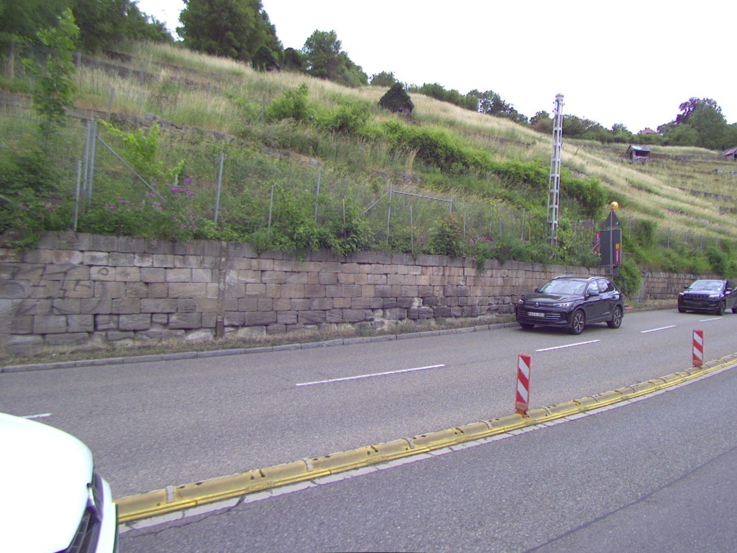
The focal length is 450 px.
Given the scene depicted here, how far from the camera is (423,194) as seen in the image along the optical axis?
699 inches

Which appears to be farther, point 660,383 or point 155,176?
point 155,176

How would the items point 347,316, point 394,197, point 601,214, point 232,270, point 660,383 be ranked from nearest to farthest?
point 660,383 < point 232,270 < point 347,316 < point 394,197 < point 601,214

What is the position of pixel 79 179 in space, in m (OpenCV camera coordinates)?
(-5.84, -1.89, 9.30)

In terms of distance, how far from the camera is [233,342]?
964 cm

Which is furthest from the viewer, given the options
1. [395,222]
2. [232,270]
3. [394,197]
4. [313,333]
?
[394,197]

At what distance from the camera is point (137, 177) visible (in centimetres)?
985

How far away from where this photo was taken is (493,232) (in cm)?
1674

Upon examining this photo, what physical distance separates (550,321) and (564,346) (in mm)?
5119

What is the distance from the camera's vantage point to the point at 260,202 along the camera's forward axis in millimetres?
12309

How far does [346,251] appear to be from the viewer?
11477 mm

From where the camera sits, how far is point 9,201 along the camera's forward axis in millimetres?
8178

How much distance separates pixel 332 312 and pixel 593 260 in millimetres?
14547

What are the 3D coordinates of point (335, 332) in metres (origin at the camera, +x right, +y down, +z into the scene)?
(-0.81, 1.31, 11.01)

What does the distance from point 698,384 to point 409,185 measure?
11.5 meters

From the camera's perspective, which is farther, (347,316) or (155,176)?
(347,316)

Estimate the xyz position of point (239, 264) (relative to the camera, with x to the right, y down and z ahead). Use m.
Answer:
(-2.85, -0.26, 10.07)

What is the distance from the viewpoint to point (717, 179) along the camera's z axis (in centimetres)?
7396

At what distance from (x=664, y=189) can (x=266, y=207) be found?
191 ft

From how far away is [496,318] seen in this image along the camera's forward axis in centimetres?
1465

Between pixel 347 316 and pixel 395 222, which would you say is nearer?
pixel 347 316

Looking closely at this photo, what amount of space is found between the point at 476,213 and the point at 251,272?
35.4 feet

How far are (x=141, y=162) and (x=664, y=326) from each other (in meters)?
15.7
